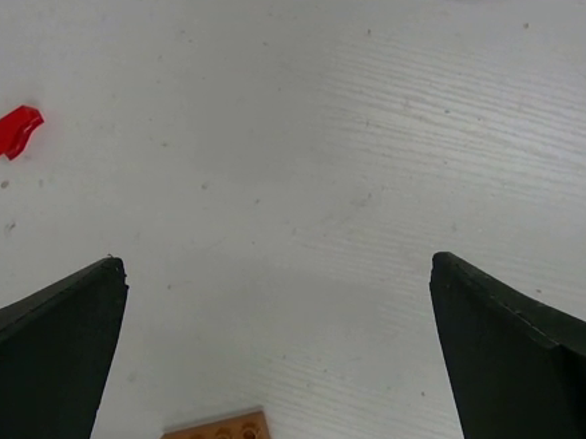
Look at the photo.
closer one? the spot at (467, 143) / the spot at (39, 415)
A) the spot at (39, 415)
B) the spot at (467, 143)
A

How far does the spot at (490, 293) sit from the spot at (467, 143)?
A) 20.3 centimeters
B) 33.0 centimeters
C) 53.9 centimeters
A

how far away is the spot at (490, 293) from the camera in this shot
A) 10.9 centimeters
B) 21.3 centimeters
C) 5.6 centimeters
A

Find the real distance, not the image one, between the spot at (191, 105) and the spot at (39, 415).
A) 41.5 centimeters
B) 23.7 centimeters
B

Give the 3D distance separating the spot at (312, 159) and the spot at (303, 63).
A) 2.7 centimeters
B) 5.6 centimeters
B

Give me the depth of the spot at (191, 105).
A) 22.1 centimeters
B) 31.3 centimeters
B

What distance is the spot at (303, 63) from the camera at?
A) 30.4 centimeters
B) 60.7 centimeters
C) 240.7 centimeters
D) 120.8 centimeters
A

